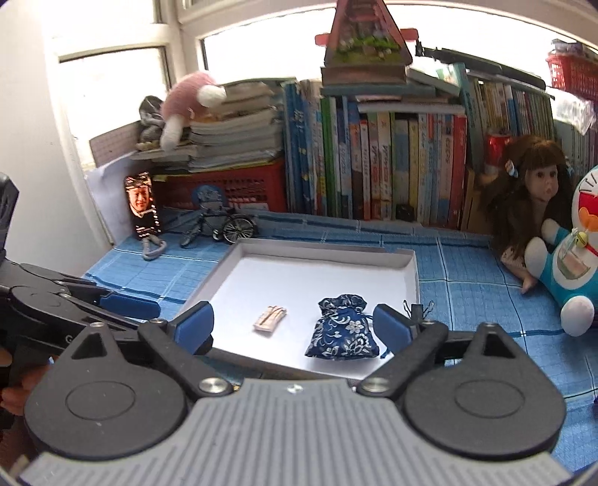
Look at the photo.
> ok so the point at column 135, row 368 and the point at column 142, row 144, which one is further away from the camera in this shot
point at column 142, row 144
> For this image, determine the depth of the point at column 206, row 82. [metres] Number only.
0.515
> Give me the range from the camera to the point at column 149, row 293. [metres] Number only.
0.432
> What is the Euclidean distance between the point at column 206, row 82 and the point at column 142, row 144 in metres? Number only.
0.221
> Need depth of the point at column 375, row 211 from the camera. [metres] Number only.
0.575
